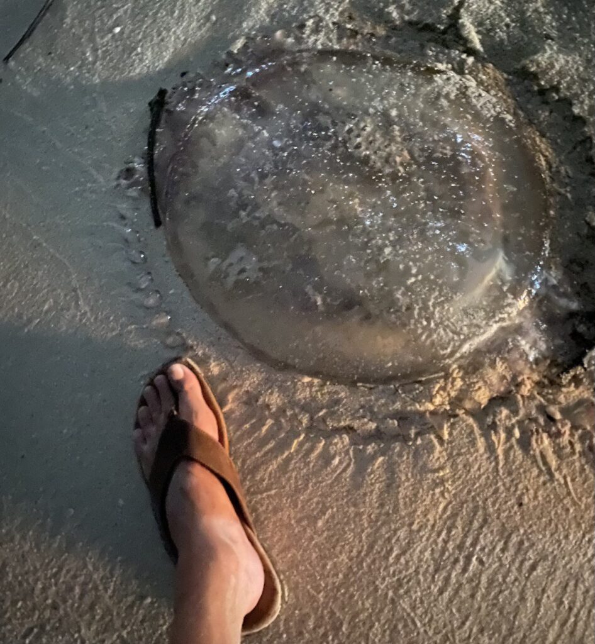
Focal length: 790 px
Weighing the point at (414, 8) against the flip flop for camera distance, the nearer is the flip flop.
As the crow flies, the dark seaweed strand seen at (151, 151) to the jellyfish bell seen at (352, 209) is 23.5 centimeters.
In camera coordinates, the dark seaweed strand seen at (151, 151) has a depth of 87.8 centimeters.
